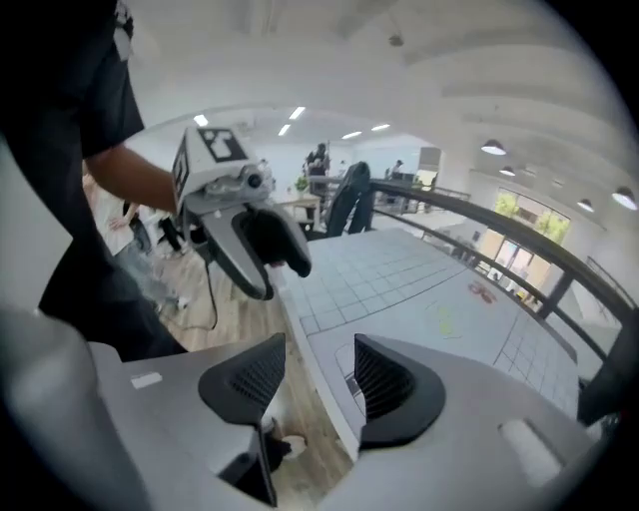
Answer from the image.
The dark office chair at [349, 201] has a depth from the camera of 40.6 in.
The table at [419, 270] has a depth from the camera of 20.2 in.
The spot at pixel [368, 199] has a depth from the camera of 40.5 in.
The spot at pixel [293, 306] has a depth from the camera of 15.4 in.
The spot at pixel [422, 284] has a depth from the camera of 17.6 in.
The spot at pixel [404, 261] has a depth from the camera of 22.3 in.
